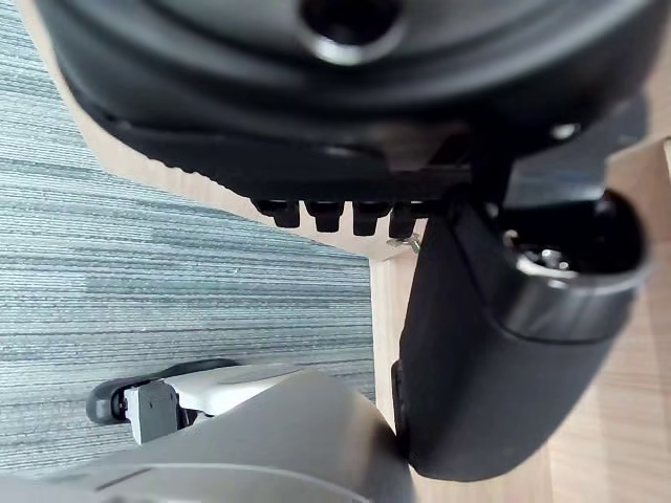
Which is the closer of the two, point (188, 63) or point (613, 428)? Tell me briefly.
Point (188, 63) is nearer the lens.
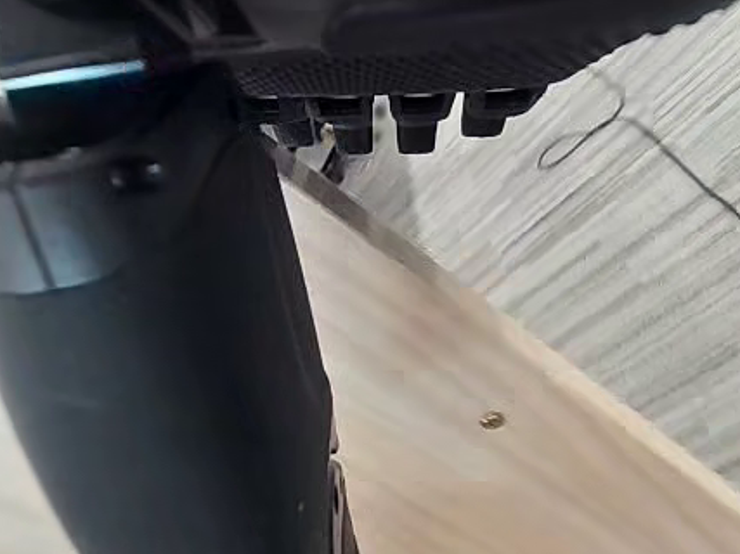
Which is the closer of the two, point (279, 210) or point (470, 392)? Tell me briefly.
Point (279, 210) is nearer the lens.
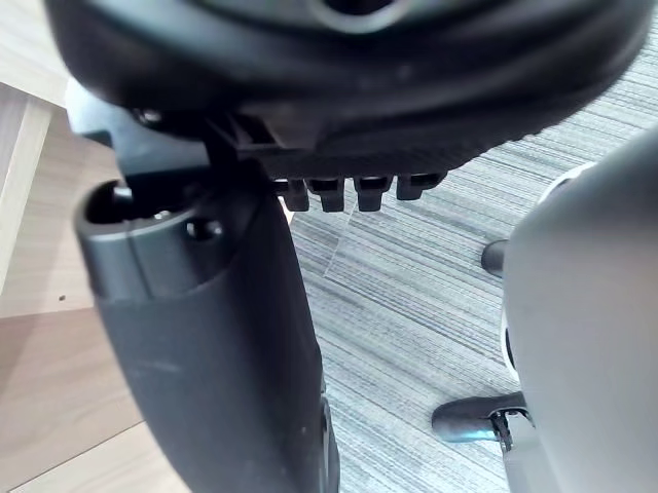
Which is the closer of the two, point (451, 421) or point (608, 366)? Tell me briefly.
Point (608, 366) is nearer the lens.
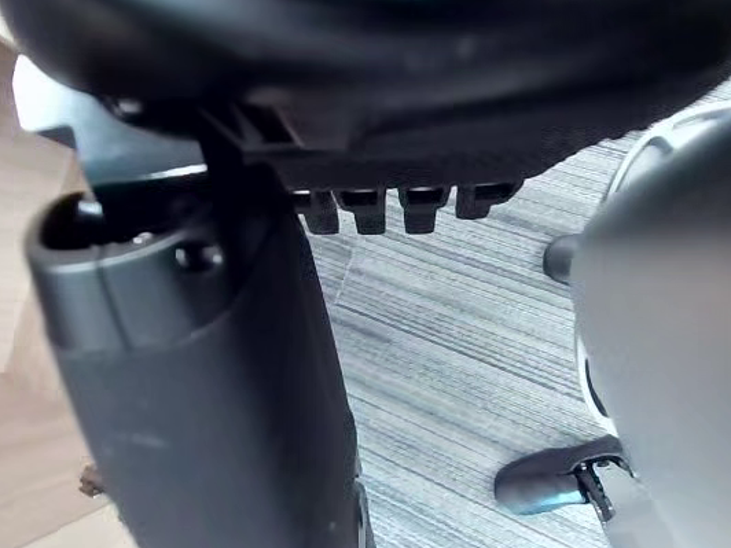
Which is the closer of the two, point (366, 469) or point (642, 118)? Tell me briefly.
Point (642, 118) is nearer the lens.
